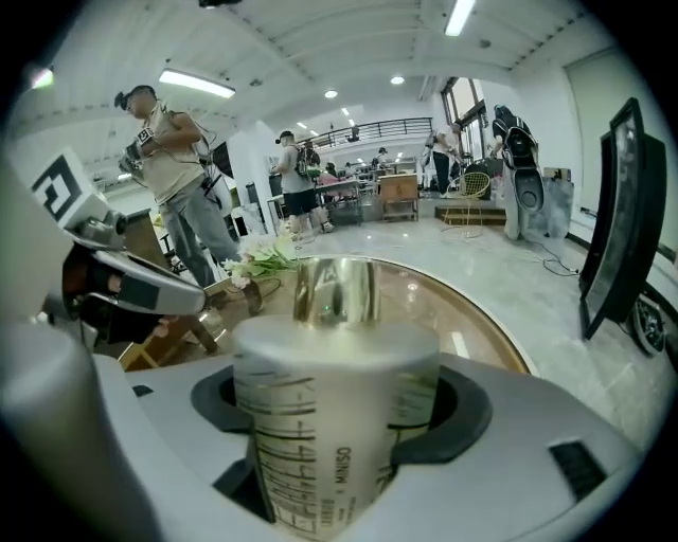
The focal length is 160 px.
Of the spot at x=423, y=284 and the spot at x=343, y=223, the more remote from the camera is the spot at x=343, y=223.
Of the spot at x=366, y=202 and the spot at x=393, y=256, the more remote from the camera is the spot at x=366, y=202.
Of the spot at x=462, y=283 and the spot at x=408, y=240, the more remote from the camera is the spot at x=408, y=240.
